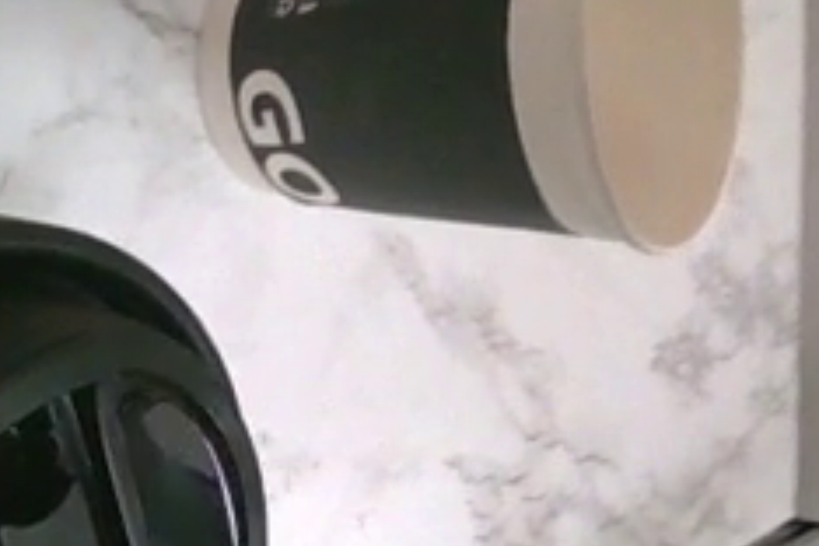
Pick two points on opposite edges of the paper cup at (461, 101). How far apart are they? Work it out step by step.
True span ~ 12.6 cm
Endpoints: (235, 169), (741, 18)
Apparent span = sqrt((741 - 235)**2 + (169 - 18)**2) = 528 px
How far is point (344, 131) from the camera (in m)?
0.307
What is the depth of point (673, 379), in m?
0.577
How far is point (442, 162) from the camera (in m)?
0.293
